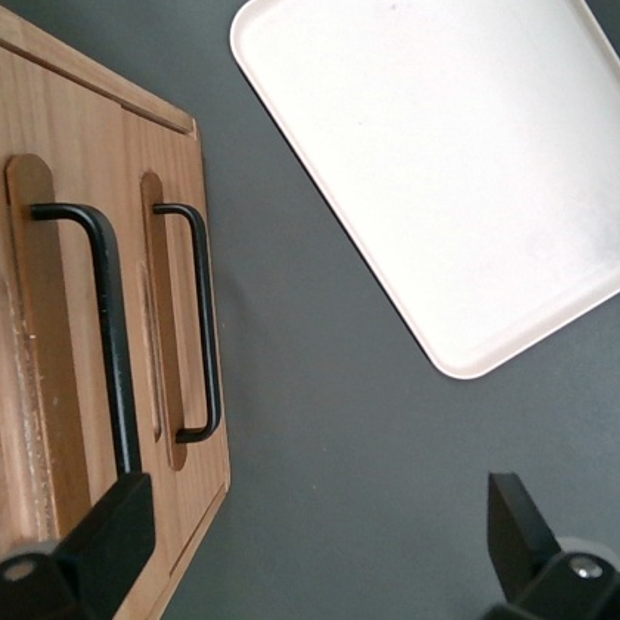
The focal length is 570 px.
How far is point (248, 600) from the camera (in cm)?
56.1
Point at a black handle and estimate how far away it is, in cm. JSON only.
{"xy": [200, 235], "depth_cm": 38.3}
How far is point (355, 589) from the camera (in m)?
0.55
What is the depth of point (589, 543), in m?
0.53
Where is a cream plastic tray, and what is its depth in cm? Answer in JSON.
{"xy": [439, 74], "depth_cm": 48.6}
